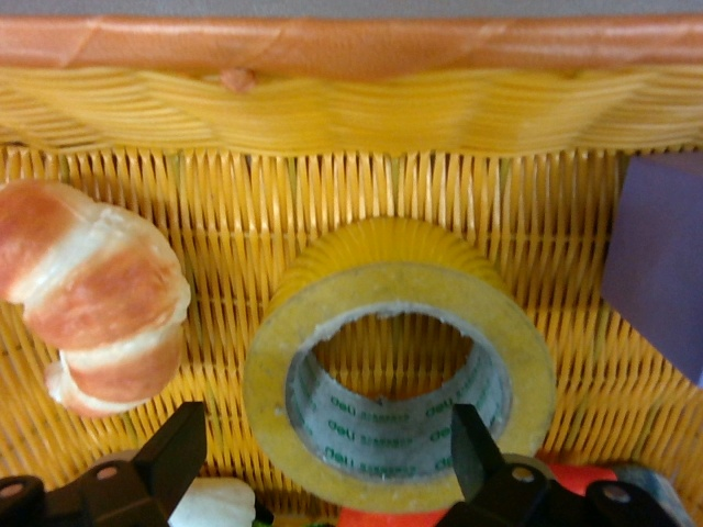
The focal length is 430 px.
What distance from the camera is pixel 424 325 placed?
0.648 ft

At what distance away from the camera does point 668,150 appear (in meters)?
0.155

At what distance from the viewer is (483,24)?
9.7 cm

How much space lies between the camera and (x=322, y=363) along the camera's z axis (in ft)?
0.666

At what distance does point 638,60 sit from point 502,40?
3.5 centimetres

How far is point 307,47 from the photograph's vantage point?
0.100 metres

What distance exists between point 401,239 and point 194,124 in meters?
0.081

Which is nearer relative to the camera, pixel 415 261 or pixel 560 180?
pixel 415 261

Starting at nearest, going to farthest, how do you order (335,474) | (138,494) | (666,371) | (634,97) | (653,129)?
(138,494) → (634,97) → (653,129) → (335,474) → (666,371)

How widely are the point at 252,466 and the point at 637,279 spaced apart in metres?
0.207

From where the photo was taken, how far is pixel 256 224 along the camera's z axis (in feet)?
0.582

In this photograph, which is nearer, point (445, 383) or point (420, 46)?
point (420, 46)

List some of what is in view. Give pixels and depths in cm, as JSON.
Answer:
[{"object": "purple block", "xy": [659, 259], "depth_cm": 14.6}, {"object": "tape", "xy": [400, 379], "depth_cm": 20.7}, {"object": "orange-yellow tray", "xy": [352, 45], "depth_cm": 10.0}, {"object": "croissant", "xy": [95, 292], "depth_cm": 13.9}]

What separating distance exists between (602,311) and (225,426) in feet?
0.629

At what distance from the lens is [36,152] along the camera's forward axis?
6.54 inches

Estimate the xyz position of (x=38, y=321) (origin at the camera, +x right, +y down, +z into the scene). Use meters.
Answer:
(-0.106, 0.018, 0.141)

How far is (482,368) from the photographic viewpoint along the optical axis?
0.180 m

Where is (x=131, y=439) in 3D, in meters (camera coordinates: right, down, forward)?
(-0.120, 0.092, 0.227)
